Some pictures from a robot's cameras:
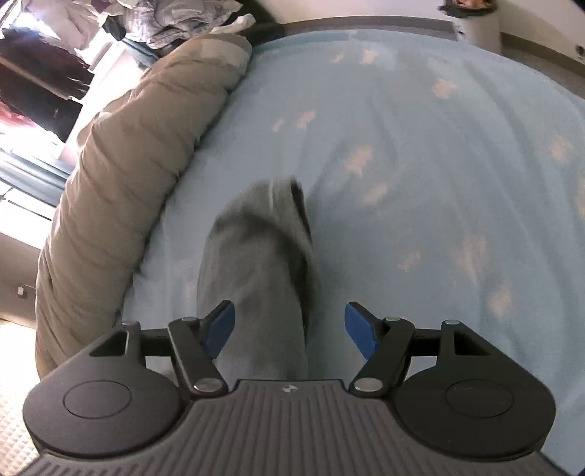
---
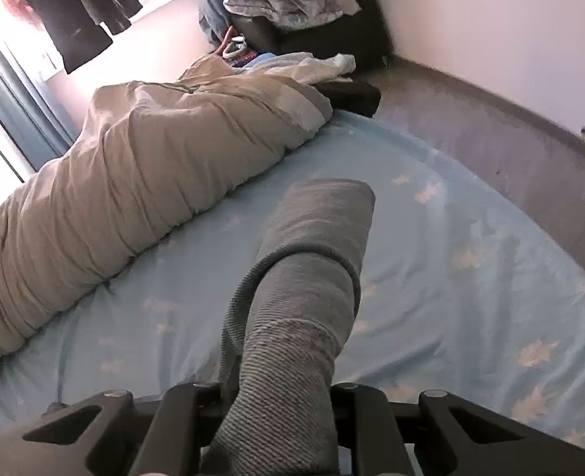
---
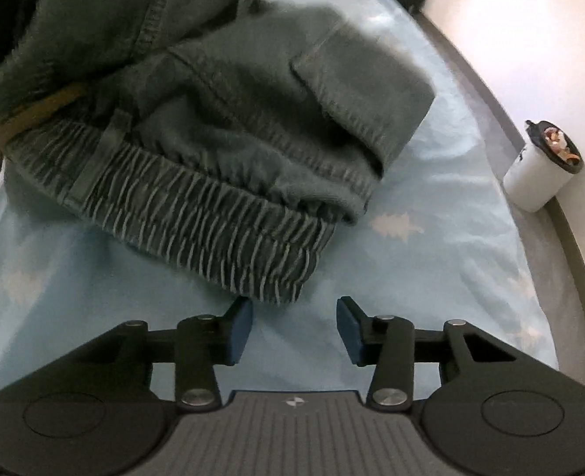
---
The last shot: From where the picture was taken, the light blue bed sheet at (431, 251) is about 20.7 cm away.
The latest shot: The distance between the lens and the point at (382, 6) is 43.1 cm.
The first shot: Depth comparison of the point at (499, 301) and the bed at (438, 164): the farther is the bed at (438, 164).
